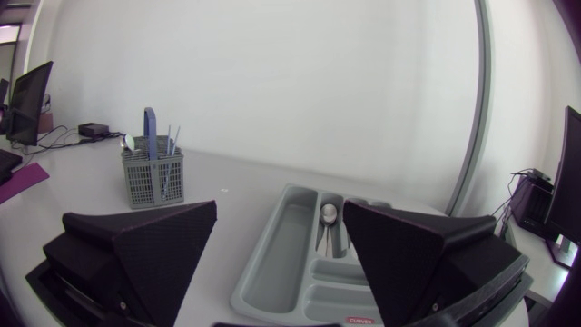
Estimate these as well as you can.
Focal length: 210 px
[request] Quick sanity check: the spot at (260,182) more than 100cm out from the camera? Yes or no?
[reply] no
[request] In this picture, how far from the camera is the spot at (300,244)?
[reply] 38.1cm
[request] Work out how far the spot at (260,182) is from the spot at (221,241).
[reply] 30.5cm
